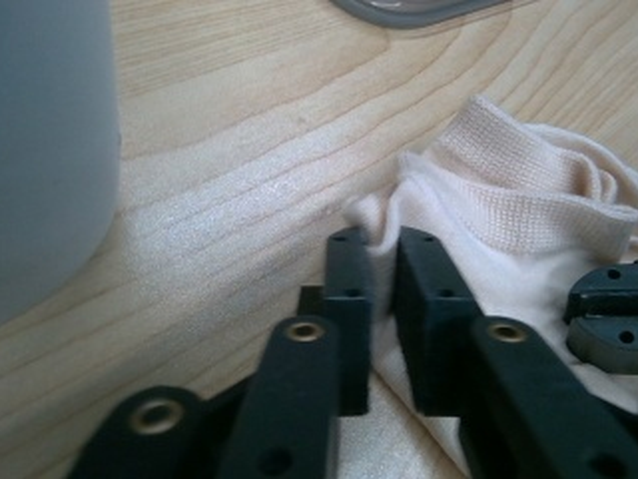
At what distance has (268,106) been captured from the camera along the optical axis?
132 millimetres

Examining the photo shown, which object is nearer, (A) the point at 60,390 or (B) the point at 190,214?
(A) the point at 60,390

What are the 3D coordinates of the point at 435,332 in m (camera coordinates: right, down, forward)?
(0.020, 0.016, 0.072)

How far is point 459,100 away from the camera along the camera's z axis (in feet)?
0.529

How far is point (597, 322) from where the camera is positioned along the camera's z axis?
0.298ft

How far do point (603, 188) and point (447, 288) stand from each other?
7.6 cm

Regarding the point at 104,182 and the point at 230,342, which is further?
the point at 230,342

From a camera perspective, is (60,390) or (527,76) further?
(527,76)

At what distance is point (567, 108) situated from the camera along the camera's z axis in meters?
0.182

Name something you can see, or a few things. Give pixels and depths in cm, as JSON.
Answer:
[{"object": "sock", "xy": [515, 200], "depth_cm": 10.7}]

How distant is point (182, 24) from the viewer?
134 mm

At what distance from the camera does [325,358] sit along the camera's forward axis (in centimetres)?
6.2

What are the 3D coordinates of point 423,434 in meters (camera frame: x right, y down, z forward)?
(0.026, 0.048, 0.106)

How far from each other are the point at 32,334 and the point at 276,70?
3.88 inches

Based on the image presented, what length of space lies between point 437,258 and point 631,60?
0.218 metres

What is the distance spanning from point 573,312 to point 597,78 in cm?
15.7

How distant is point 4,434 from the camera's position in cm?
8.2

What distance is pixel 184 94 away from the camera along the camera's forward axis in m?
0.124
